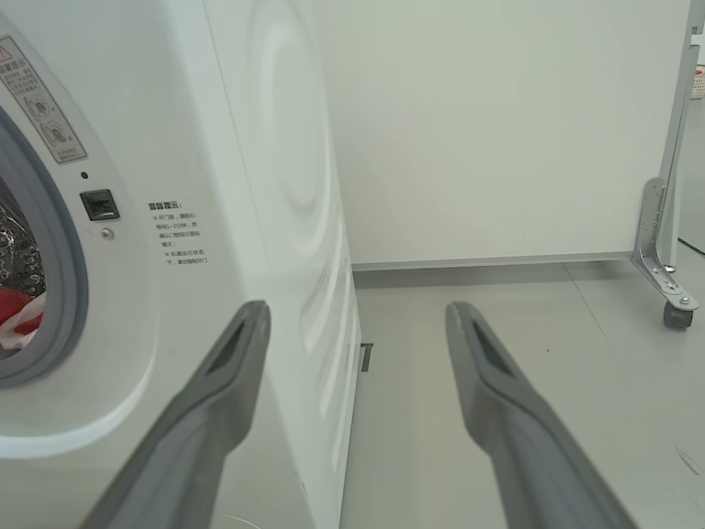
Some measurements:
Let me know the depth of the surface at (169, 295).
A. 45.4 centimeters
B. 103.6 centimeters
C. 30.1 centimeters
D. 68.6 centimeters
C.
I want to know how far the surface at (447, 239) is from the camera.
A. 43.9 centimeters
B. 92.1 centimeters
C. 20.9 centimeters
B.
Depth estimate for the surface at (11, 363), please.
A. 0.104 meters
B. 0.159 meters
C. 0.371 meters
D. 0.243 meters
C.
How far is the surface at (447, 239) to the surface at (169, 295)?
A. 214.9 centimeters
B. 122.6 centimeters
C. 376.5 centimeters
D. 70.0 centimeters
D.
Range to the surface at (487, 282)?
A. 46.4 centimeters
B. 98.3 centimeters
B.
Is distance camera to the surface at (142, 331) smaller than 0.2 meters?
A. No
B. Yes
A.
